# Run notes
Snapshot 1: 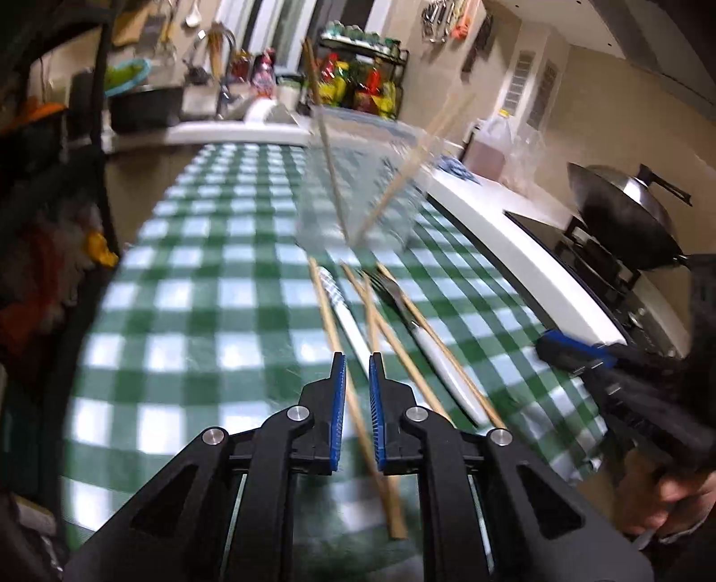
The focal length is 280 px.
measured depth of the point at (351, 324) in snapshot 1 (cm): 23
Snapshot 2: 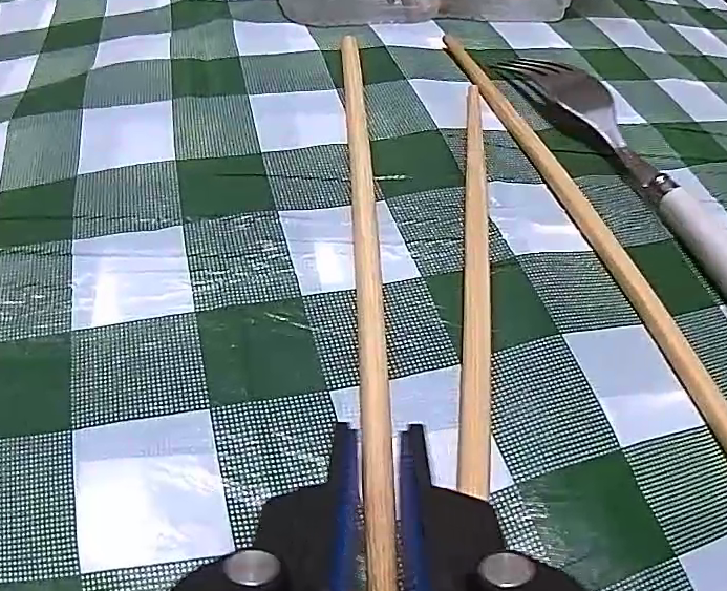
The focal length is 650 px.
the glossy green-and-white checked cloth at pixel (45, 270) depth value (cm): 16
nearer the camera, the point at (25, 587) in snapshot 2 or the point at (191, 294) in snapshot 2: point at (25, 587) in snapshot 2
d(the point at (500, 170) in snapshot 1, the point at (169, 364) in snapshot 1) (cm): 98
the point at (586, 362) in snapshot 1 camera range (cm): 12
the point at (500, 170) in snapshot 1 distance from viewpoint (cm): 77
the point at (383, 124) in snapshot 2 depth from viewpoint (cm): 21
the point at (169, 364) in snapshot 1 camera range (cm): 15
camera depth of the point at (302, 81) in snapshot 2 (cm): 22
